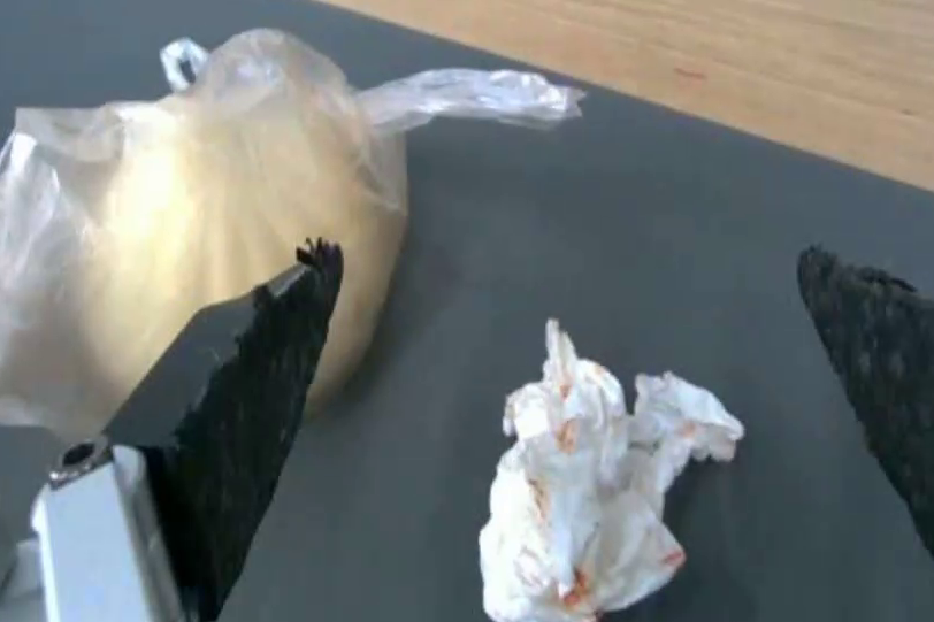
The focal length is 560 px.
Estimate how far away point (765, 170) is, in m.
0.204
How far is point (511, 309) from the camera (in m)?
0.175
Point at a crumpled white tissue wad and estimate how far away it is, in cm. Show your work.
Position in the image: (601, 496)
Opposite edges: (499, 458), (680, 544)
Apparent size = √((680 - 499)² + (544 - 458)²) = 200 px
Physical size ≈ 4.1 cm
Distance from the camera = focal length × physical size / apparent size = 560 × 4.1 / 200 = 11.5 cm
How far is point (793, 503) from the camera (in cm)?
14.2
